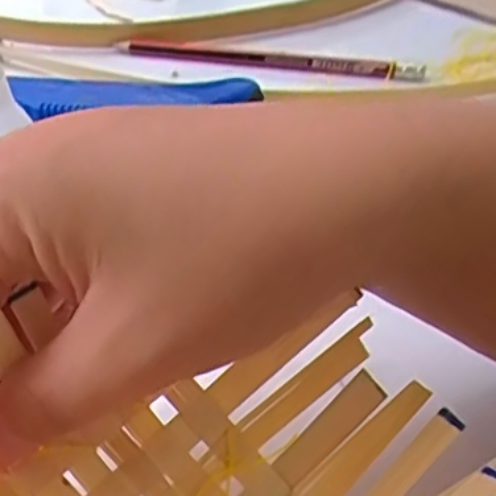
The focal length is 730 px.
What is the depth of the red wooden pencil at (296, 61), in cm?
39.0
